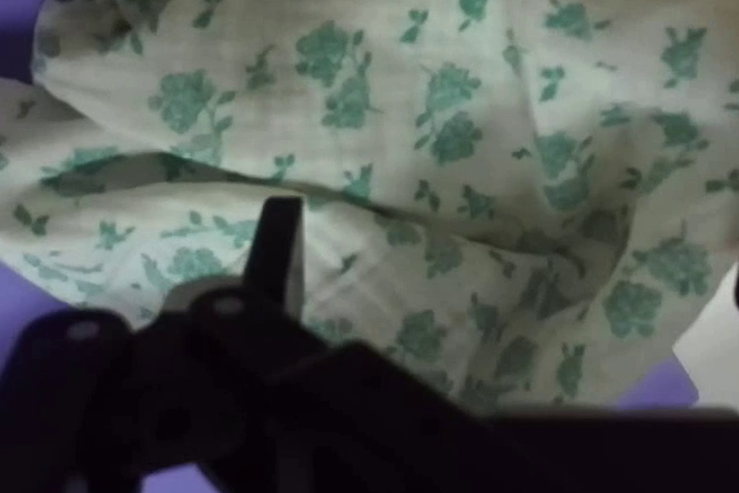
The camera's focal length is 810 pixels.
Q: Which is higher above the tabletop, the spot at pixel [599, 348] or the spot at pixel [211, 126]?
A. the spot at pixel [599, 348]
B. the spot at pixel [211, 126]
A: A
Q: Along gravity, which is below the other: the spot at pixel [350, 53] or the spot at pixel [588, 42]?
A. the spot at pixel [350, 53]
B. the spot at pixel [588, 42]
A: A
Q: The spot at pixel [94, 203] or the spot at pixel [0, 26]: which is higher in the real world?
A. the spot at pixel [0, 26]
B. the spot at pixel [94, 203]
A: B
